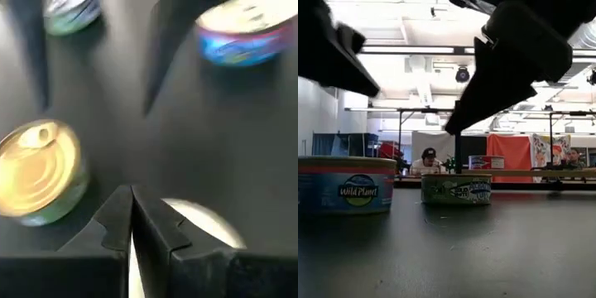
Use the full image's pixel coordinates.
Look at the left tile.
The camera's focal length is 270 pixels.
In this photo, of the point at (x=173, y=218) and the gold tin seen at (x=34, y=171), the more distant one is the gold tin seen at (x=34, y=171).
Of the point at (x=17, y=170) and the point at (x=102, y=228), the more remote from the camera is the point at (x=17, y=170).
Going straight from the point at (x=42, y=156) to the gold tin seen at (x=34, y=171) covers 1.4 centimeters.
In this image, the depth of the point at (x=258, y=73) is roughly 26.1 centimeters.
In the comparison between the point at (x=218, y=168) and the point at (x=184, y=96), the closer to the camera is the point at (x=218, y=168).
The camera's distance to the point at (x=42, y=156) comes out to 21.1 centimeters.
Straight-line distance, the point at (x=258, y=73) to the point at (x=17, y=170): 23.0 centimeters.
